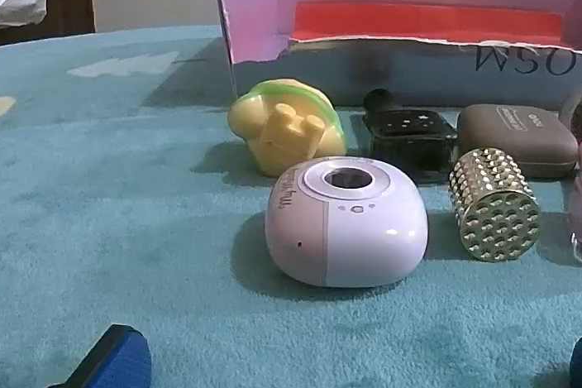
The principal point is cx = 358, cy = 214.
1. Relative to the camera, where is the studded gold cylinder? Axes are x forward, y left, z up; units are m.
(0.146, -0.041, -0.006)
